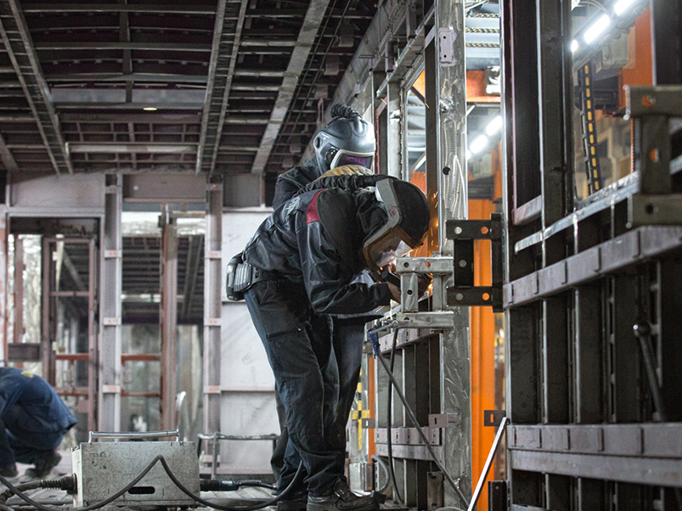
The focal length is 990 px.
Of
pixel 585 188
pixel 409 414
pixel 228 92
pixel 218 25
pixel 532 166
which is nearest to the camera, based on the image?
pixel 532 166

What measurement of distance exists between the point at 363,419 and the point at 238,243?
210 inches

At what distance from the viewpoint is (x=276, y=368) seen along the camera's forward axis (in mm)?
5891

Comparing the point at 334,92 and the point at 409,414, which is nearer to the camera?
the point at 409,414

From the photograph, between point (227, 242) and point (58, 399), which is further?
point (227, 242)

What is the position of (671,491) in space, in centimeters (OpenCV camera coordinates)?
(102, 73, 306)

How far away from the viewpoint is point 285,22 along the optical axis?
30.2 feet

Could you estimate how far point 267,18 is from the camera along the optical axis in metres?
8.90

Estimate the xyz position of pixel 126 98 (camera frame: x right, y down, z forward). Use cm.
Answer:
(-234, -170, 1085)

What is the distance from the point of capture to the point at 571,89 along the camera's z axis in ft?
14.0

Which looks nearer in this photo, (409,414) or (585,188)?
(409,414)

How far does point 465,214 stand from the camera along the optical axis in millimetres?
6178

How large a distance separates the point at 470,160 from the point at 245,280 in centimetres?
764

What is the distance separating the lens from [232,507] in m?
5.76

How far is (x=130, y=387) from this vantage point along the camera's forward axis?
26.8 metres

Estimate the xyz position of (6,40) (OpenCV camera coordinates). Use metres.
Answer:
(-3.02, -1.94, 9.00)

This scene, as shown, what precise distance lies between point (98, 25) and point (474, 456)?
616 cm

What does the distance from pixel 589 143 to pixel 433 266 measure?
7.79 feet

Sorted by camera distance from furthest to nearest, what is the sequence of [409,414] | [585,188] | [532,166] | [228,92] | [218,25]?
[585,188] → [228,92] → [218,25] → [409,414] → [532,166]

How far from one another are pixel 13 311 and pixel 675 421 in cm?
1415

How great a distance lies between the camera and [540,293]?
158 inches

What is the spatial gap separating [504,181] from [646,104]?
5.97 ft

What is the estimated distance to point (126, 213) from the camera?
626 inches
